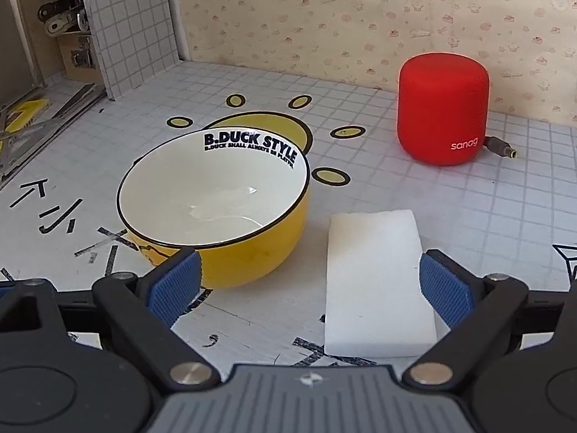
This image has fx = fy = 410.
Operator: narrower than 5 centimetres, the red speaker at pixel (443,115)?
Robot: No
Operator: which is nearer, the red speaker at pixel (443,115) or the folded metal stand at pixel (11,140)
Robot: The red speaker
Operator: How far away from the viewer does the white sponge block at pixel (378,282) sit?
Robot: Around 8.8 inches
